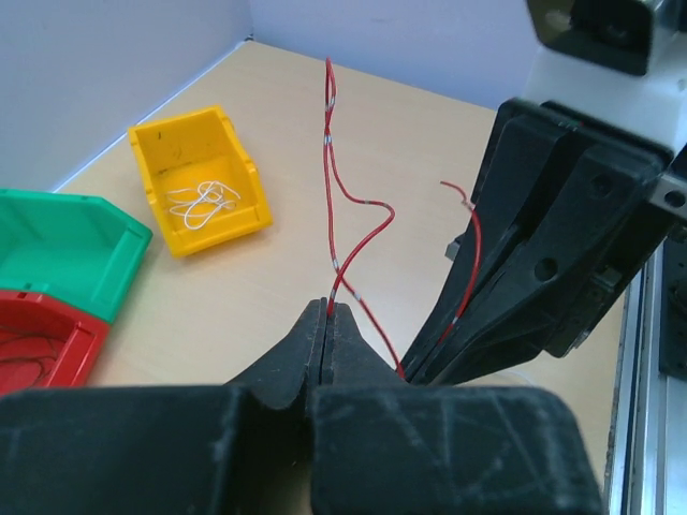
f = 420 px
Quick check: width of the yellow bin (inches)? Answer in JSON.
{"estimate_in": 4.7}
